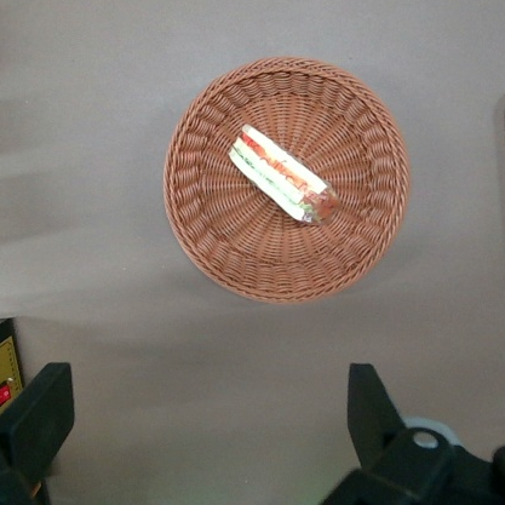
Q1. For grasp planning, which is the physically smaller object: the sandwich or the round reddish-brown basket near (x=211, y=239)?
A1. The sandwich

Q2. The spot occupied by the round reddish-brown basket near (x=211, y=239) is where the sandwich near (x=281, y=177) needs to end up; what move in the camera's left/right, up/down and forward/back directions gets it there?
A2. Left: 8.5 centimetres, down: 7.2 centimetres, forward: 8.9 centimetres

